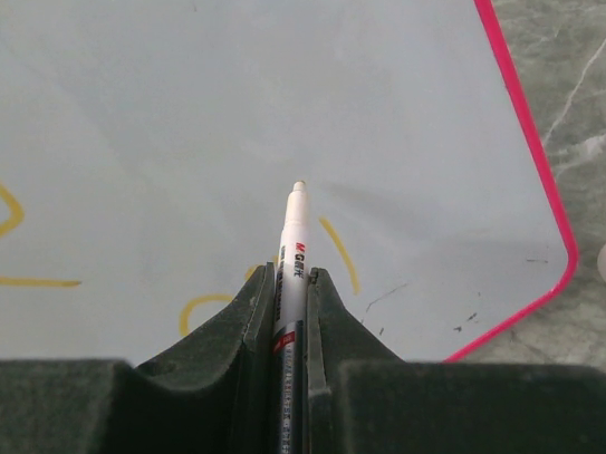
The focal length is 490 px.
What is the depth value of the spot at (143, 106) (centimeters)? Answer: The distance between the lens and the spot at (143, 106) is 16.7 centimeters.
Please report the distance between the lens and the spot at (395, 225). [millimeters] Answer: Seen from the camera, the spot at (395, 225) lies at a depth of 216 millimeters.
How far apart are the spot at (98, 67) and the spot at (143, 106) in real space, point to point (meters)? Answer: As the crow flies, the spot at (98, 67) to the spot at (143, 106) is 0.018 meters.
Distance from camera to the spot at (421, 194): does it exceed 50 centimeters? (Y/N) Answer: N.
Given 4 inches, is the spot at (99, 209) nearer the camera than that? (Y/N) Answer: N.
